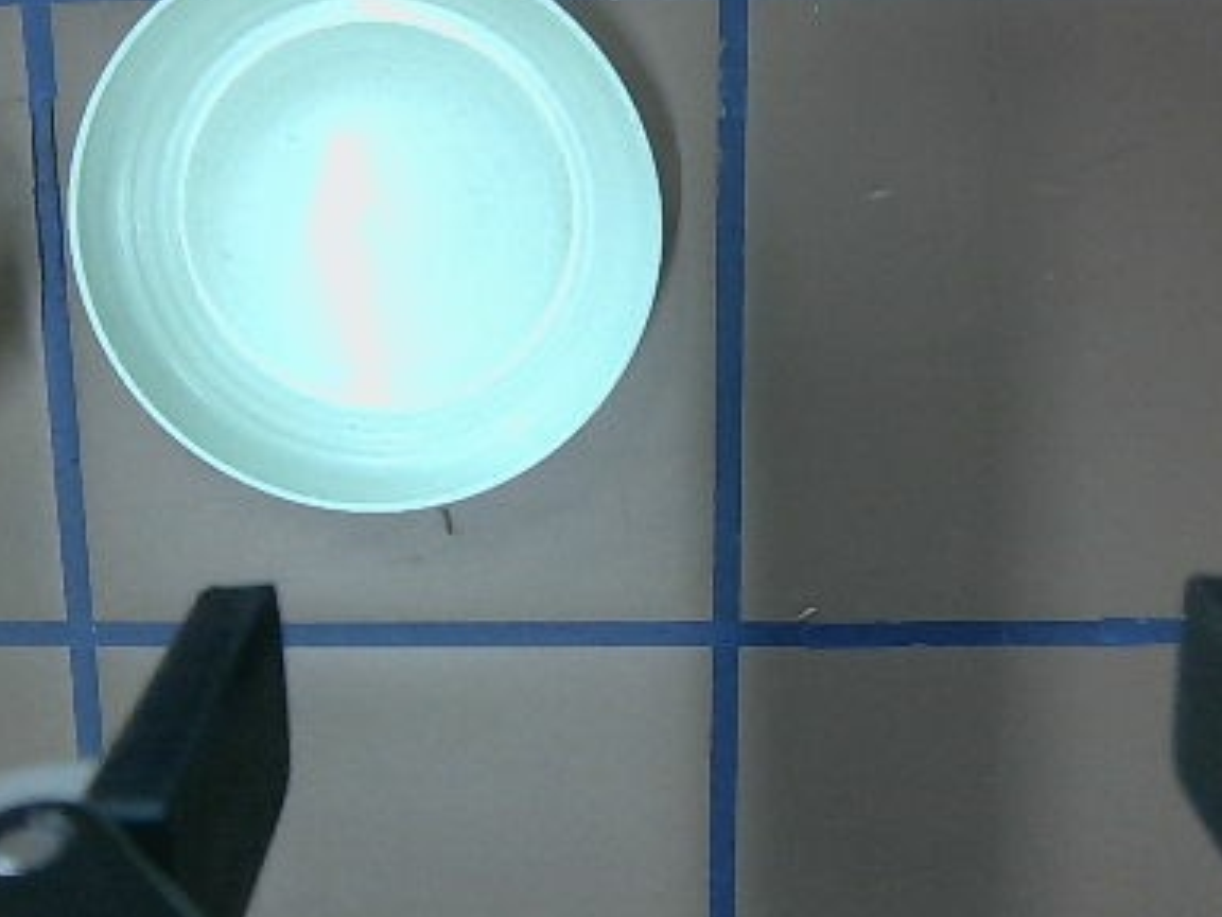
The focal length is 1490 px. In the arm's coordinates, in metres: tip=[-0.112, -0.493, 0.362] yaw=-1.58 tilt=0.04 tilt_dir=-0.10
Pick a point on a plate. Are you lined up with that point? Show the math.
Plate: pixel (364, 205)
Where the gripper would land: (674, 188)
Gap right in the image ~ -0.106 m
Gap up in the image ~ -0.004 m
Image right, in the arm's axes = (cos(yaw), sin(yaw)) = (cos(-1.58), sin(-1.58)) = (-0.009, -1.000)
Image up, in the arm's axes = (-sin(yaw), cos(yaw)) = (1.000, -0.009)
Move = gap right * image right + gap up * image up = -0.106 * (-0.009, -1.000) + (-0.004) * (1.000, -0.009) = (-0.003, 0.106) m
Target = tip + move = (-0.112, -0.493) + (-0.003, 0.106) = (-0.115, -0.387) m
Distance to move = sqrt((-0.003)**2 + 0.106**2) = 0.106 m
Lined up (within 0.02 m)? 0.106 >= 0.02, so no
